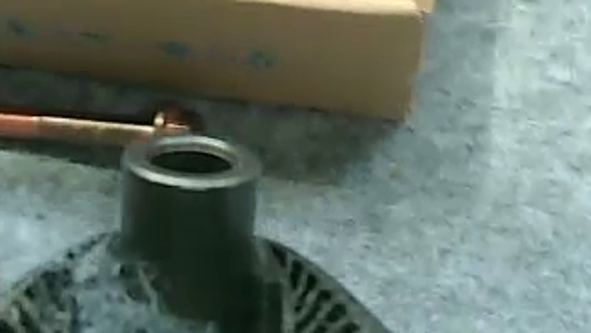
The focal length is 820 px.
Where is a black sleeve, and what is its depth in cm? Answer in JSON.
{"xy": [191, 219], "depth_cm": 10.2}
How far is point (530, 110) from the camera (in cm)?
22.2
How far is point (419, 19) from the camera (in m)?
0.181
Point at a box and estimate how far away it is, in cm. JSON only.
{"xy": [119, 26], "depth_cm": 21.1}
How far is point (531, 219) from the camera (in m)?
0.208
